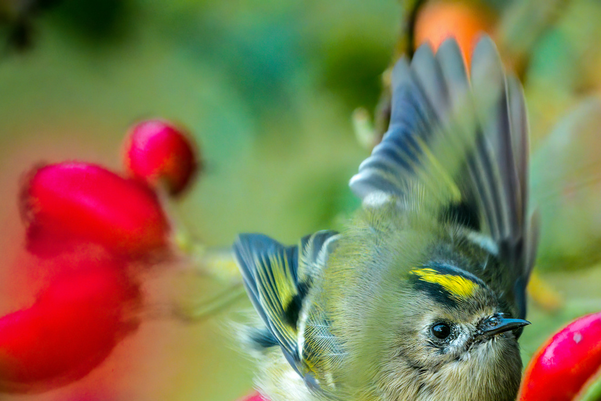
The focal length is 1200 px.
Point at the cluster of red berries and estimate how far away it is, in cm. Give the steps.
Position in the image: (83, 263)
Opposite edges: (4, 390), (169, 123)
Size in the image = sqrt((169 - 4)^2 + (390 - 123)^2) = 314 px
True size: about 4.8 cm
Distance = focal length * true size / size in the image = 1200 * 4.8 / 314 = 18.3 cm
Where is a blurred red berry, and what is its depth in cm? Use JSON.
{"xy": [54, 333], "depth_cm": 17.6}
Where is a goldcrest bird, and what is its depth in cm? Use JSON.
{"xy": [407, 280], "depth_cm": 20.2}
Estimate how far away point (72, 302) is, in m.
0.178
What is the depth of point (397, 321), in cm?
20.2
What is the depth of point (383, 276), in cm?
20.7
